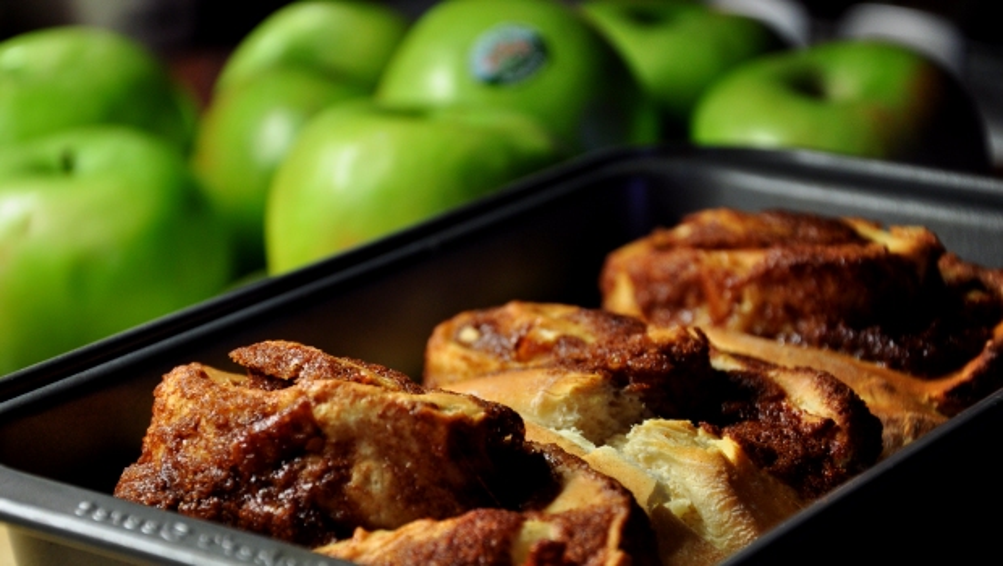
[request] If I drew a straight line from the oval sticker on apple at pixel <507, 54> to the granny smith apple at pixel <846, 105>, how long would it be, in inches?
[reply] ~4 inches
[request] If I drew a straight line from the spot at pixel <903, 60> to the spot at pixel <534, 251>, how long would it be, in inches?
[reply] ~6 inches
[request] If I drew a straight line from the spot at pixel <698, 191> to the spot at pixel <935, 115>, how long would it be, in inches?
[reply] ~4 inches
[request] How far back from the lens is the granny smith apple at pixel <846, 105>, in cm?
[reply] ~52 centimetres
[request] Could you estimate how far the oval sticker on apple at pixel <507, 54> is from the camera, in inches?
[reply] ~21 inches
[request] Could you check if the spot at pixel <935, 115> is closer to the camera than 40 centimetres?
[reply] no
